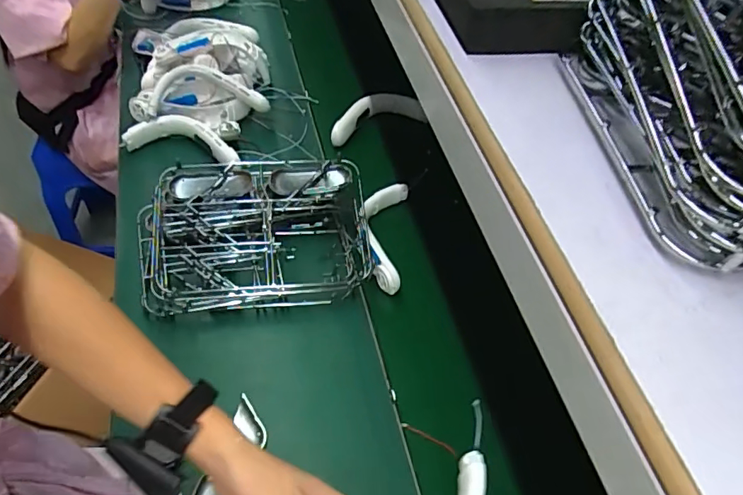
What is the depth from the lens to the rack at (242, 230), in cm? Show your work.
Edges: (139, 245), (368, 227)
True size parallel to the image plane ≈ 36.3 cm
Size in the image = √((368 - 139)² + (245 - 227)²) = 230 px
Focal length ≈ 490 px
Depth = focal length × true size / size in the image = 490 × 36.3 / 230 = 77.3 cm
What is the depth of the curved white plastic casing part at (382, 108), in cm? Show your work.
Edges: (330, 134), (422, 108)
True size parallel to the image plane ≈ 19.6 cm
Size in the image = √((422 - 330)² + (134 - 108)²) = 96 px
Depth = focal length × true size / size in the image = 490 × 19.6 / 96 = 100.0 cm
